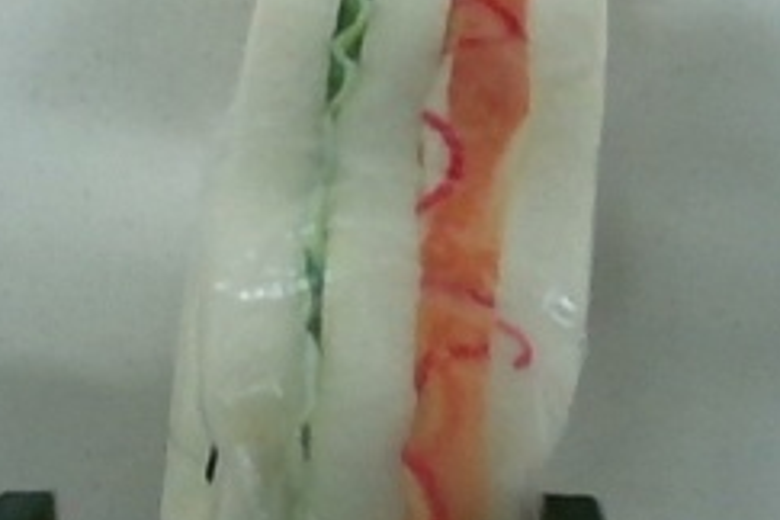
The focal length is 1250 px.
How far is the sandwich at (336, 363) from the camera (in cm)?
15.9
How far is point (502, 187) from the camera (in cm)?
15.7
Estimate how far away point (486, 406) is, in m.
0.15
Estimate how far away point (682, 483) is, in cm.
23.8
